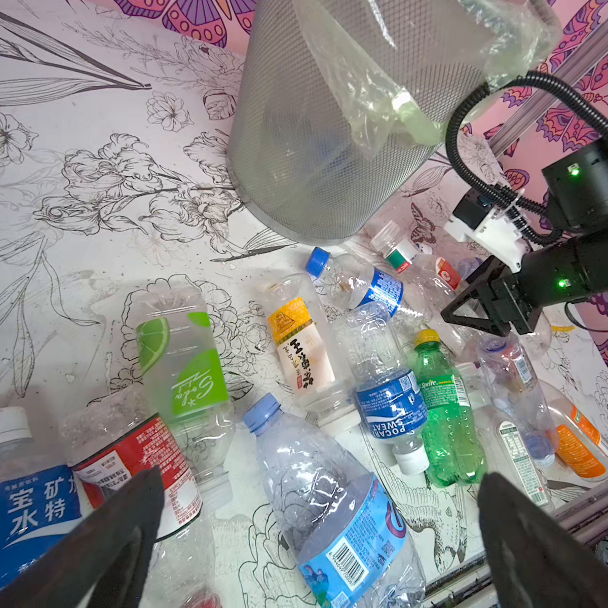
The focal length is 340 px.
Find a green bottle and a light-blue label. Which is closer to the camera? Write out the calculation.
Green bottle: pixel (455, 450), depth ~ 34.5 cm
Light-blue label: pixel (343, 571), depth ~ 26.5 cm
Comparison: 26.5 < 34.5
Closer to the camera: light-blue label
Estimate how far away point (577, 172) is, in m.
0.29
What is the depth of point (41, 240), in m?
0.31
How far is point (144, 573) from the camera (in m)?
0.08
